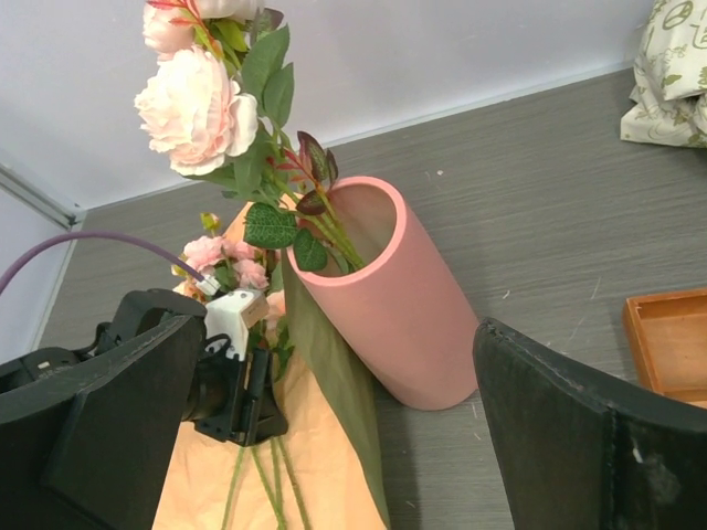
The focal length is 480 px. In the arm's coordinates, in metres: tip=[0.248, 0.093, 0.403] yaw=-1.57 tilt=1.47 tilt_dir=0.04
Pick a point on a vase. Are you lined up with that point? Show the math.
Vase: at (393, 304)
Spot straight below the gripper: (498, 498)
Offset right in the image ≈ -0.021 m
Offset up in the image ≈ 0.093 m
Image right, in the arm's axes = (cos(yaw), sin(yaw)) = (cos(-1.57), sin(-1.57)) = (0.001, -1.000)
Image up, in the arm's axes = (-sin(yaw), cos(yaw)) = (1.000, 0.001)
Move = offset right * image right + offset up * image up = -0.021 * (0.001, -1.000) + 0.093 * (1.000, 0.001) = (0.093, 0.021) m
Goal = tip + move = (0.248, 0.093) + (0.093, 0.021) = (0.341, 0.114) m
Length of the move = sqrt(0.093^2 + 0.021^2) = 0.095 m
Lined up (within 0.02 m)? 0.095 >= 0.02, so no
